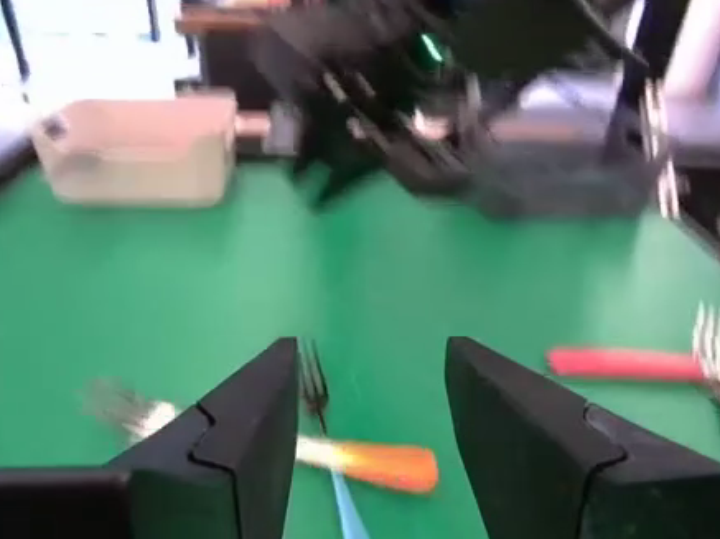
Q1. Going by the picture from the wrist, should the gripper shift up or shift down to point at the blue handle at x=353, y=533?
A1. Down

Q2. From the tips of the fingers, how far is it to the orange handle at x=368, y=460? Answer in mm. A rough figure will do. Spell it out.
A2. One hundred ninety-seven millimetres

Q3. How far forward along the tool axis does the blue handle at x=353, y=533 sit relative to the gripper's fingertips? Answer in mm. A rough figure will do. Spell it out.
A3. One hundred one millimetres

